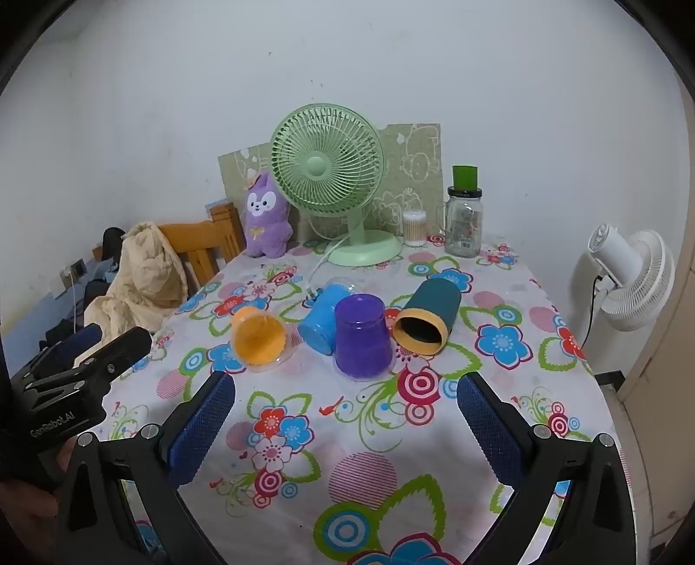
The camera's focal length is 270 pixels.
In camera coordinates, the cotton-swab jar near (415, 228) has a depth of 573 millimetres.
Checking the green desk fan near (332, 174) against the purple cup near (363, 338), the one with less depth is the purple cup.
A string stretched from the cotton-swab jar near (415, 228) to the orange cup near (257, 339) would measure 416 millimetres.
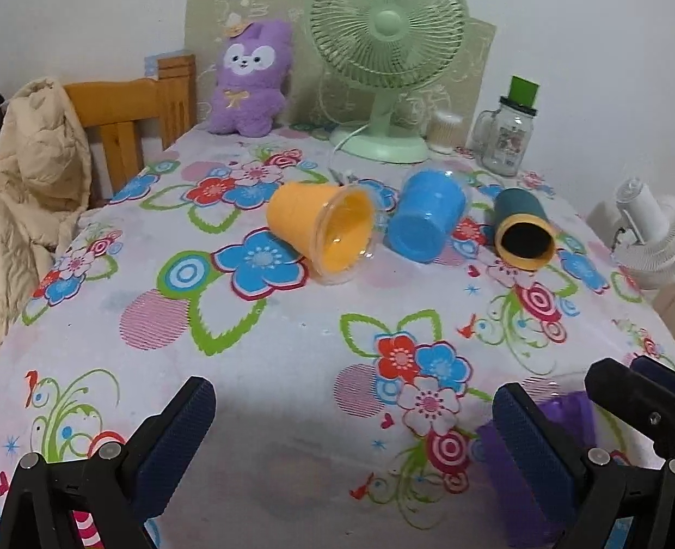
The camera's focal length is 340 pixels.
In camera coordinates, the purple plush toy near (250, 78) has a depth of 471 millimetres.
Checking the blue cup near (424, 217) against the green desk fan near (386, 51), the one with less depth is the blue cup.
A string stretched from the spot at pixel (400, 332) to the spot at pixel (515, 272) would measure 160 millimetres.
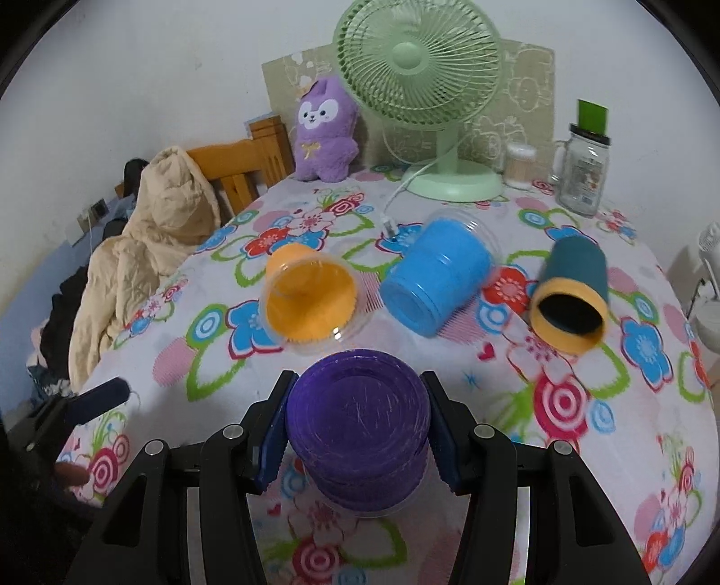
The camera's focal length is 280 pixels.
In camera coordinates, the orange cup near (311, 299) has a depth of 233 millimetres.
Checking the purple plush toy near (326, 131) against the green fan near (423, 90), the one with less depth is the green fan.
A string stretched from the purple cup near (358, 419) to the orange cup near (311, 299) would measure 155 millimetres.
